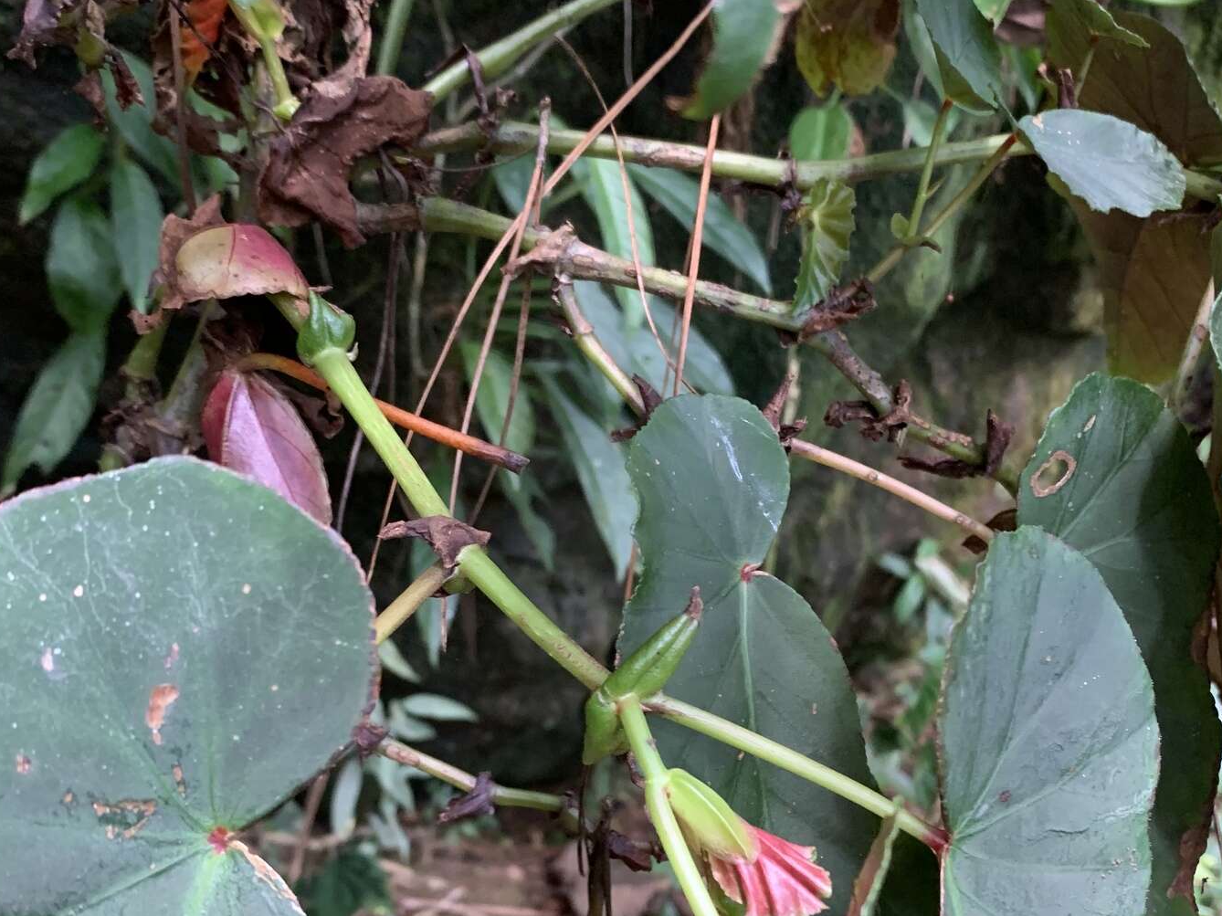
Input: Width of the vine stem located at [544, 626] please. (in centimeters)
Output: 0.7
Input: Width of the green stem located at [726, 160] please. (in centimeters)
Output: 0.7
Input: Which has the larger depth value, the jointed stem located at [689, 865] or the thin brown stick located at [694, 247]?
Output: thin brown stick
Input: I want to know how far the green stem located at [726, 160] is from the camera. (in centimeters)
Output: 40.4
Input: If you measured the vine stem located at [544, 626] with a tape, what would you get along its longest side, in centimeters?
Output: 20.2
